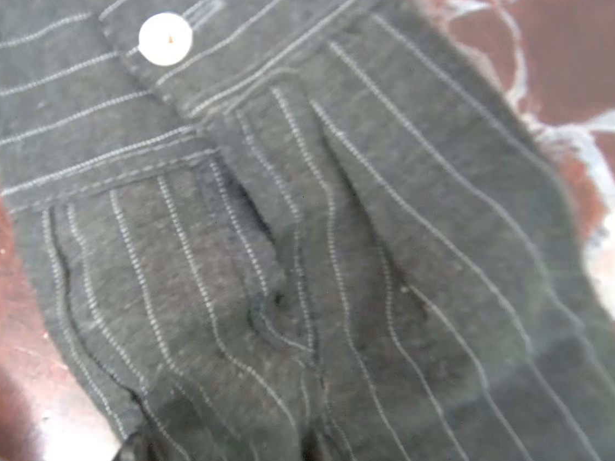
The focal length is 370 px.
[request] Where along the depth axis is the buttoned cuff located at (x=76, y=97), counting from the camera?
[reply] 8.1 centimeters.
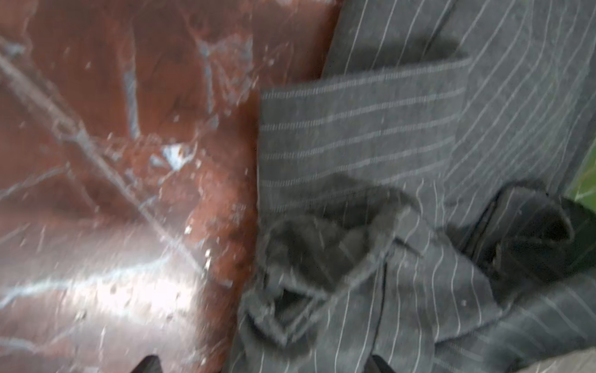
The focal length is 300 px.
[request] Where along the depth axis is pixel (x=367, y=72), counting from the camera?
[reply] 13.0 centimeters.
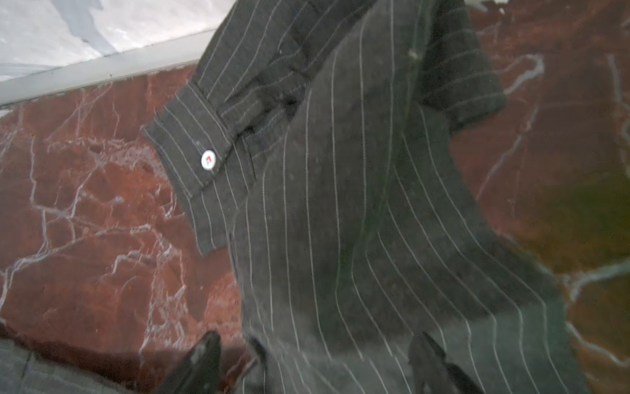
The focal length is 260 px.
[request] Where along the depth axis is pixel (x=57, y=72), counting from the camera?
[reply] 22.7 centimeters.
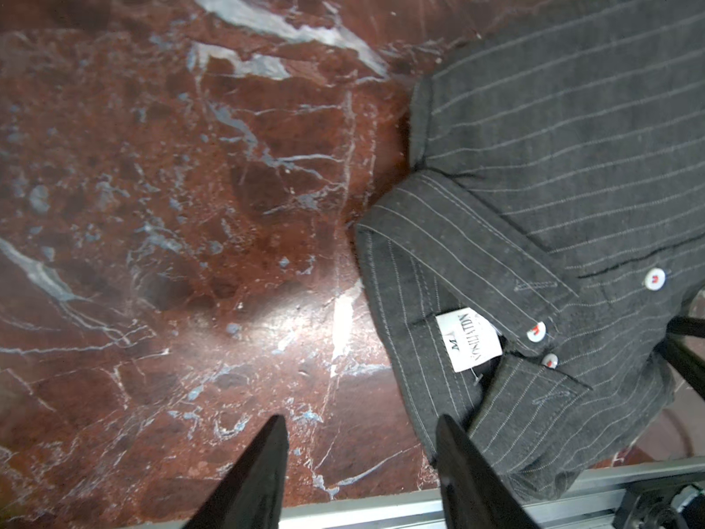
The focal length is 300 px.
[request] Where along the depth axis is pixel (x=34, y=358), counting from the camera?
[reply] 12.3 centimeters.
